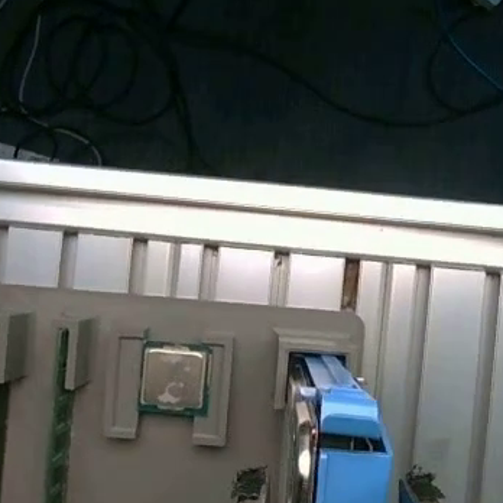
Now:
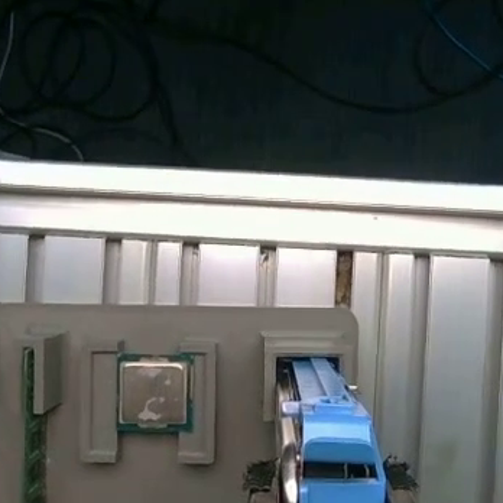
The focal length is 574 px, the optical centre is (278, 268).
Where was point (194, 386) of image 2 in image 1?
[211, 374]
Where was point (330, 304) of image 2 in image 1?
[337, 307]
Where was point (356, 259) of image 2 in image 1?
[362, 267]
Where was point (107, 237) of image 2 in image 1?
[135, 237]
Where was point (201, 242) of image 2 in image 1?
[221, 245]
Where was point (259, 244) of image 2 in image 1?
[274, 250]
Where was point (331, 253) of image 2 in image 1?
[340, 261]
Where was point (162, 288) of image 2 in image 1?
[183, 285]
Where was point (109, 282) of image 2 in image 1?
[134, 277]
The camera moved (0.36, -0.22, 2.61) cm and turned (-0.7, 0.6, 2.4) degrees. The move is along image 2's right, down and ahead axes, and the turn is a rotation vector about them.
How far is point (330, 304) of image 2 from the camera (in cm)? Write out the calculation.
Match in image 1: (337, 307)
Lens distortion: small
With the camera's turn undone = (337, 307) rotated by (0.7, -0.6, -2.4) degrees = (332, 298)
Shift in y = 298 - 304 = -6 px, too small to triangulate
Depth by eye ≈ 29.5 cm
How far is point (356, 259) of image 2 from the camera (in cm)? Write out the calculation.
Match in image 1: (362, 267)
Lens distortion: small
With the camera's turn undone = (362, 267) rotated by (0.7, -0.6, -2.4) degrees = (356, 257)
Shift in y = 257 - 259 = -2 px, too small to triangulate
Depth by eye ≈ 29.6 cm
